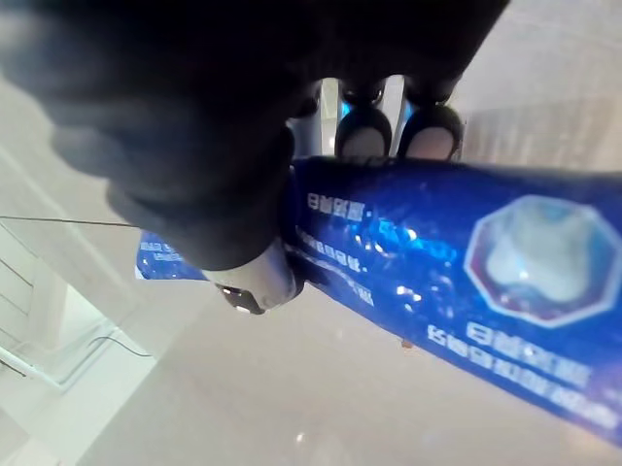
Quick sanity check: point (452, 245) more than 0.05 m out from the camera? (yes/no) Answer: yes
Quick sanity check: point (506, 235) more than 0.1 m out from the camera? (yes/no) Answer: no
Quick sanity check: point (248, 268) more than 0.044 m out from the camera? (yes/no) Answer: yes
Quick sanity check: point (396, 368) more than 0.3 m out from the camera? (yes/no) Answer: yes
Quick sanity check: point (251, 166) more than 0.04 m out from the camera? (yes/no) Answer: yes
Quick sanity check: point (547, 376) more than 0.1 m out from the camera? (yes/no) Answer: no
